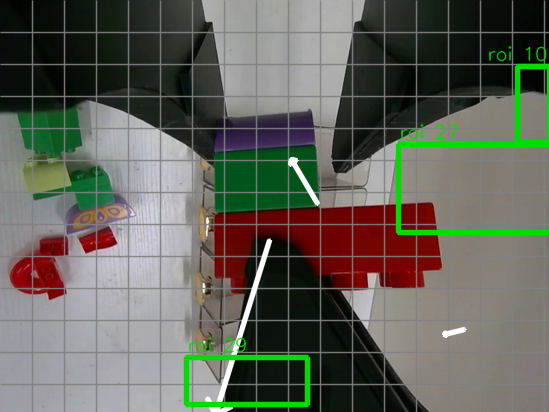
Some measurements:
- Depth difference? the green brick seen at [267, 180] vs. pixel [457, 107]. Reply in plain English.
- The depth of the green brick seen at [267, 180] minus the depth of pixel [457, 107] comes out to 2.1 cm.
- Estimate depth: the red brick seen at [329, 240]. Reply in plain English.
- The red brick seen at [329, 240] sits 9.7 cm from the camera.
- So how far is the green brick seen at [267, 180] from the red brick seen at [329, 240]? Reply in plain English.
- The distance of the green brick seen at [267, 180] from the red brick seen at [329, 240] is about 2.6 cm.
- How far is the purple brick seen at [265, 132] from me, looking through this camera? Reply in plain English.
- From the lens, the purple brick seen at [265, 132] is about 10.8 cm away.
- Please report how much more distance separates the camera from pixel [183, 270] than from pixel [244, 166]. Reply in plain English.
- How much farther pixel [183, 270] is than pixel [244, 166] from the camera: 31.5 cm.
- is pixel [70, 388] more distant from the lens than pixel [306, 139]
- yes
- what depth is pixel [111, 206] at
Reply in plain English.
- In camera coordinates, pixel [111, 206] has a depth of 32.6 cm.
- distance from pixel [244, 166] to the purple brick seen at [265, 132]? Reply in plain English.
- As the crow flies, pixel [244, 166] to the purple brick seen at [265, 132] is 1.3 cm.
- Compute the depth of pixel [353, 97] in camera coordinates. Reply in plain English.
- As far as I can tell, pixel [353, 97] is 11.9 cm from the camera.
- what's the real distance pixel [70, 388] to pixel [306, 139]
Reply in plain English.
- The real-world distance between pixel [70, 388] and pixel [306, 139] is approximately 43.2 cm.
